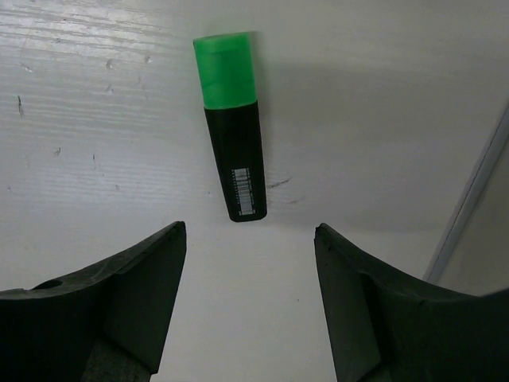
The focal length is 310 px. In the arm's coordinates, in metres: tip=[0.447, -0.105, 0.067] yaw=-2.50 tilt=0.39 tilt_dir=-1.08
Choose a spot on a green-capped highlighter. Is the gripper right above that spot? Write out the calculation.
Green-capped highlighter: at (223, 56)
Spot straight below the gripper: (248, 193)
Error right in the picture ≈ -0.009 m
Error up in the picture ≈ 0.074 m
Picture right, in the arm's axes = (cos(yaw), sin(yaw)) = (cos(-2.50), sin(-2.50)) = (-0.801, -0.598)
Picture up, in the arm's axes = (-sin(yaw), cos(yaw)) = (0.598, -0.801)
Move = error right × picture right + error up × picture up = -0.009 × (-0.801, -0.598) + 0.074 × (0.598, -0.801) = (0.051, -0.054) m
Target = tip + move = (0.447, -0.105) + (0.051, -0.054) = (0.498, -0.159) m
Length of the move = √(0.051² + (-0.054)²) = 0.074 m
Lined up (within 0.02 m)? 0.074 ≥ 0.02, so no
